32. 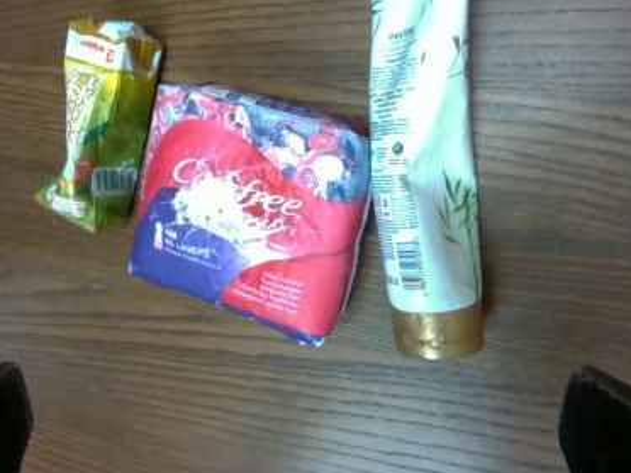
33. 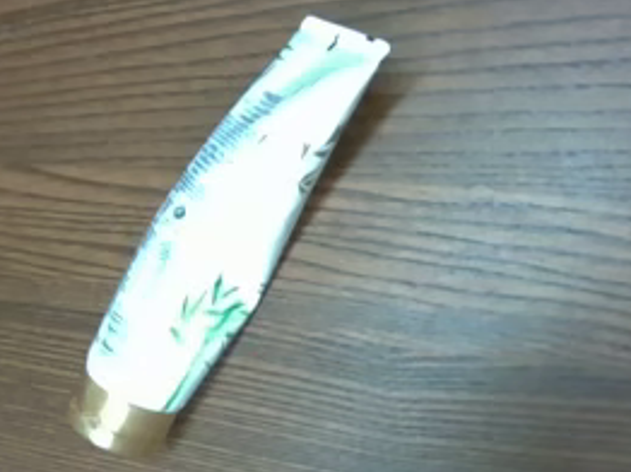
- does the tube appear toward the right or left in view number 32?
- right
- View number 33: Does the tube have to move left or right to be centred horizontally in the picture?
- right
